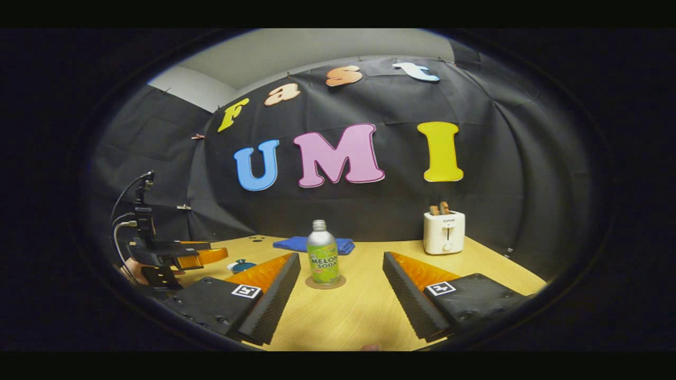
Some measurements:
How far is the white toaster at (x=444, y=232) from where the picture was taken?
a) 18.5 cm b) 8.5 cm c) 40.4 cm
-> c
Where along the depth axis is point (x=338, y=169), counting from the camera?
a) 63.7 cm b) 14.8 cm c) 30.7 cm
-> a
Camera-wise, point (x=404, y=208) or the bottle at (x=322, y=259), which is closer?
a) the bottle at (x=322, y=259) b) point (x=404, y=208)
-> a
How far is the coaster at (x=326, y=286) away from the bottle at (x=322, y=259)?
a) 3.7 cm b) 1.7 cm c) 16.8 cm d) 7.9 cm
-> d
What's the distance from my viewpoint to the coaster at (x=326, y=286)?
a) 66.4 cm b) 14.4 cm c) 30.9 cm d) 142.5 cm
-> c
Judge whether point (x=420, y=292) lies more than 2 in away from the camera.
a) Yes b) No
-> a
